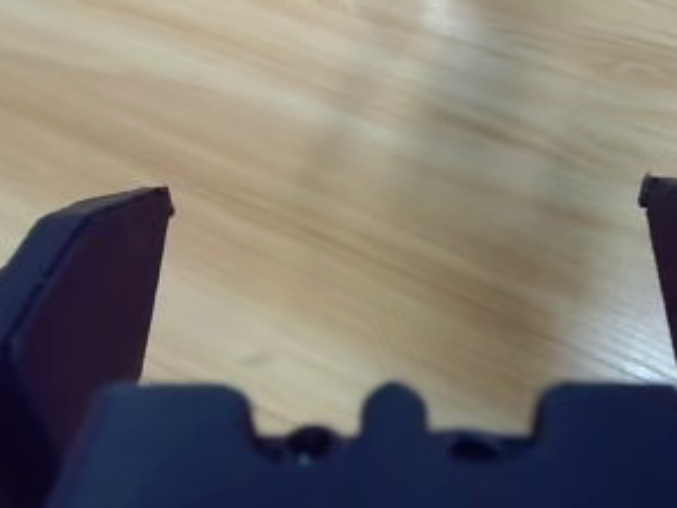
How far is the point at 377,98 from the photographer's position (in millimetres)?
272

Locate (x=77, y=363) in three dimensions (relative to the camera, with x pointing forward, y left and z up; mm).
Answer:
(94, 34, -14)

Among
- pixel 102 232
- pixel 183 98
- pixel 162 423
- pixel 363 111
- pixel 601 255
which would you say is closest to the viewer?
pixel 162 423

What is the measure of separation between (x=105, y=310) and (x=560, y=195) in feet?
0.623

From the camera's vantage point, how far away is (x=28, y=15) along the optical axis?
32.5cm

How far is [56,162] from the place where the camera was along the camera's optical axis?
1.042 feet

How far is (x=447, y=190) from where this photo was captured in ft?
0.864

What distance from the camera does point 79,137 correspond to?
0.314m

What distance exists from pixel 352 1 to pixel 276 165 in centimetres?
7.4

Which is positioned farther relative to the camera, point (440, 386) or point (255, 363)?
point (255, 363)

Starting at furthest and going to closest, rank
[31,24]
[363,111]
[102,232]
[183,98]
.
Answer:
1. [31,24]
2. [183,98]
3. [363,111]
4. [102,232]

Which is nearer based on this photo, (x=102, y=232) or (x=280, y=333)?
(x=102, y=232)

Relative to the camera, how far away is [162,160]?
302 mm

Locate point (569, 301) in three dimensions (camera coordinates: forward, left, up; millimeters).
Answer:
(249, -85, -18)

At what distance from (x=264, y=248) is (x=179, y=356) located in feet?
0.195

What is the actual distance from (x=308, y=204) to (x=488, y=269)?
0.077 meters

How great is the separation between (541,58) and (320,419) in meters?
0.165

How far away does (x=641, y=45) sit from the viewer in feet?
0.794

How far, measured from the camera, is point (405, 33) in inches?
10.60

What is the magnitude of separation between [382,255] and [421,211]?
23 mm

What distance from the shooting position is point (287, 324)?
0.282 meters

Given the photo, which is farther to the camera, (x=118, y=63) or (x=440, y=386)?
(x=118, y=63)

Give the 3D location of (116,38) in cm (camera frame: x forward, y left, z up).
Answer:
(31.0, 9.8, 9.6)
